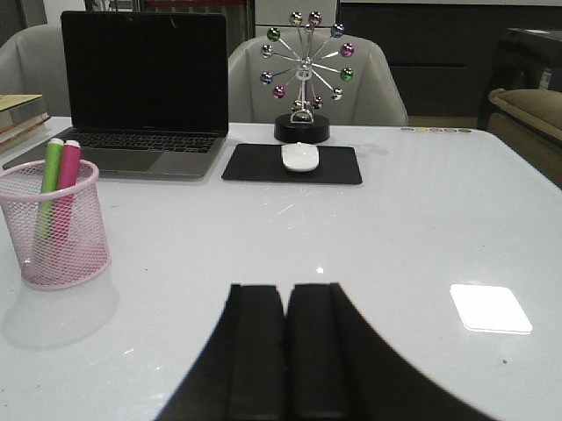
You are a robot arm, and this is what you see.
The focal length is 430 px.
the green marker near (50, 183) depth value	41.8 cm.
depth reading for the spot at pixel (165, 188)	60.9 cm.
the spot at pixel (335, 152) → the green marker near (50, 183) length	46.0 cm.
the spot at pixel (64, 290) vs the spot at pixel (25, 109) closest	The spot at pixel (64, 290).
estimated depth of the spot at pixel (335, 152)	74.5 cm.
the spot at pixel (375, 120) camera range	95.5 cm.
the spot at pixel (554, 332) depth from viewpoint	36.1 cm.
